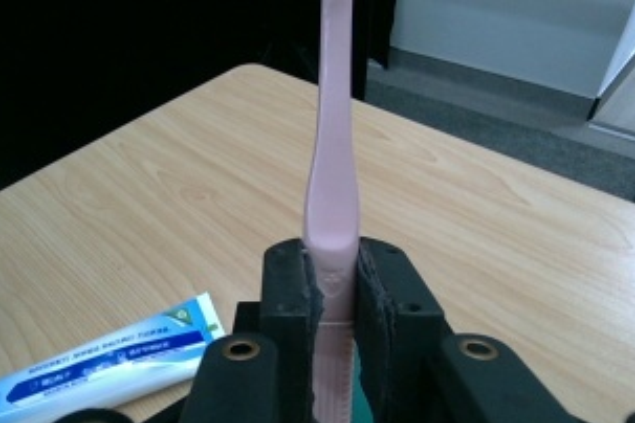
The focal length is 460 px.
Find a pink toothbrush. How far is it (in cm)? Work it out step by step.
Position in the image: (336, 321)
Edge pixels: (306, 250), (356, 251)
Apparent size = sqrt((356 - 306)^2 + (251 - 250)^2) = 50 px
Actual size ≈ 1.0 cm
Distance from the camera = focal length * actual size / apparent size = 460 * 1.0 / 50 = 9.2 cm
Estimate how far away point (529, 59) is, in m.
1.374
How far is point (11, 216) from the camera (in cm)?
40.1
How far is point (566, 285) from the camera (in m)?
0.292
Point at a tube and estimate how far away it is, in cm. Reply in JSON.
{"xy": [141, 359], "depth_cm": 26.4}
